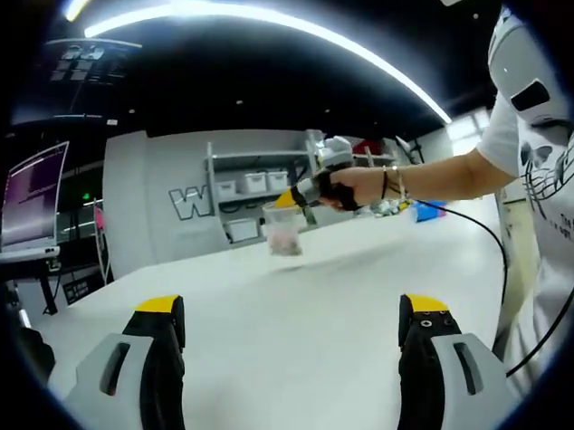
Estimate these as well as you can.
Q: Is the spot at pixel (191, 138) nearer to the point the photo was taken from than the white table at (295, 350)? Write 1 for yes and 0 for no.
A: 0
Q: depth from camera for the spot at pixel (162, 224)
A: 2.58 m
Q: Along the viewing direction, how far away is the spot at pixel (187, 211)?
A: 2.88 m
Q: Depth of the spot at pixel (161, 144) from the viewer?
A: 2.69 m
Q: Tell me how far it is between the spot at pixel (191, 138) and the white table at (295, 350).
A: 3.68 m
